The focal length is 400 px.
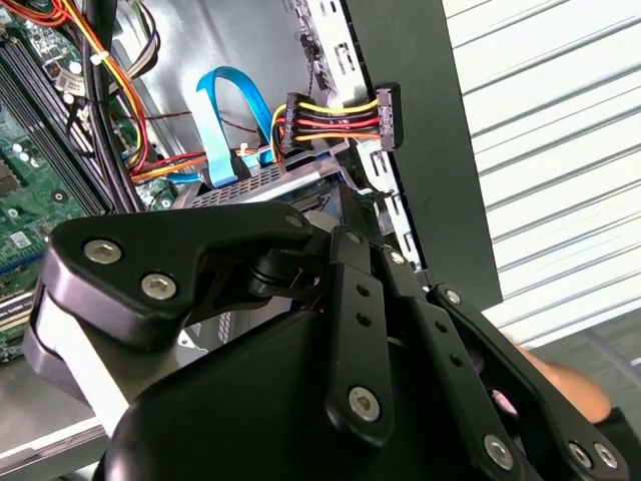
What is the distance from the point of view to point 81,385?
67 mm

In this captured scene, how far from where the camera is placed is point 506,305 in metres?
0.454

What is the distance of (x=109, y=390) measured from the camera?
0.063 meters

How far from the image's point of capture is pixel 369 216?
0.153 metres

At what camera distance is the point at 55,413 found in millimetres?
253

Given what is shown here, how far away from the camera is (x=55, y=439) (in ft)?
0.757

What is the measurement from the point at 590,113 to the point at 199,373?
0.427 m

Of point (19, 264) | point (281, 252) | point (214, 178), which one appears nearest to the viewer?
point (281, 252)

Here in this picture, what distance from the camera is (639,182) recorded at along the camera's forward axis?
0.405 metres

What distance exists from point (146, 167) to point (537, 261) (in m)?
0.400

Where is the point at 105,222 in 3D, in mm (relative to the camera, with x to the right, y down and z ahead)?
(-42, -3, 77)

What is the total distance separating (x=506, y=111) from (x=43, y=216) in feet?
1.338

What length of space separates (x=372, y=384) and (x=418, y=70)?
135 millimetres

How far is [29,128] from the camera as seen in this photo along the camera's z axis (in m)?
0.289

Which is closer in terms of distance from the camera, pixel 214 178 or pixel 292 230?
pixel 292 230

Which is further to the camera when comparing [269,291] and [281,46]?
[281,46]

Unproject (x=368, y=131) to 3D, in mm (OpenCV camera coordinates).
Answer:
(21, -45, 168)

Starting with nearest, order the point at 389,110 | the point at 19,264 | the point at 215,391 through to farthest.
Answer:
the point at 215,391 < the point at 389,110 < the point at 19,264

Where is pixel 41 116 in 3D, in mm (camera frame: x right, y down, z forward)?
(-205, -90, 289)

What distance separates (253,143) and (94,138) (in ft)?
0.386

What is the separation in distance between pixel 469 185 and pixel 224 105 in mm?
215

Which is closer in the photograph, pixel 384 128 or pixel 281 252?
pixel 281 252

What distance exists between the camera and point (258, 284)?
0.110 metres
